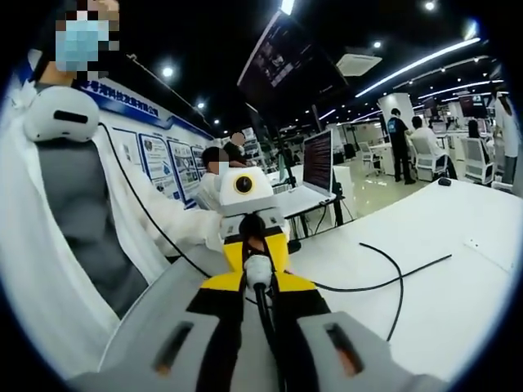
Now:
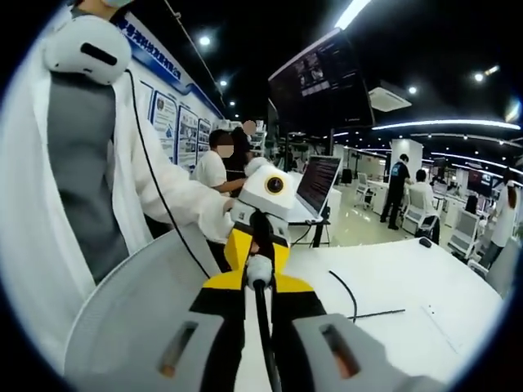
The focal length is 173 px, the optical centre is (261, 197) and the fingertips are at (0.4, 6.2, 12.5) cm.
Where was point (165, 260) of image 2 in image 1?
[187, 281]
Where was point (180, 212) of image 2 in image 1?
[185, 242]
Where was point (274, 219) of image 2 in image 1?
[265, 212]
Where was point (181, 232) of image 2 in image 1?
[188, 258]
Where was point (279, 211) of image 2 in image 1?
[265, 202]
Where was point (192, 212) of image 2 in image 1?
[198, 238]
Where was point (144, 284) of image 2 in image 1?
[167, 307]
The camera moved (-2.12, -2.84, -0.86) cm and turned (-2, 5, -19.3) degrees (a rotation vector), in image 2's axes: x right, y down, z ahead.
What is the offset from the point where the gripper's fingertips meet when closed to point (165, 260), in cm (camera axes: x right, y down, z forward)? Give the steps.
Match in image 1: (187, 281)
Lens distortion: large, but it has little effect on this depth
With the camera's turn undone = (187, 281) rotated by (2, -5, 19.3) degrees = (146, 245)
Parallax in x = 146 − 165 = -19 px
Pixels from centre = 146 − 261 = -115 px
Depth = (focal length × move right − pixels from centre × move ahead) / parallax = (173 × (-2.12) − (-115) × (-0.86)) / (-19) = (-366.76 − 98.9) / (-19) = -465.66 / (-19) = 24.5 cm
Right of the camera ≈ -16.2 cm
Down from the camera ≈ 10.7 cm
From the fingertips = (right, down, depth) − fingertips = (-16.2, 10.7, 24.5) − (0.4, 6.2, 12.5) = (-16.6, 4.5, 12.0) cm
Would the fingertips close on that exact spot? no
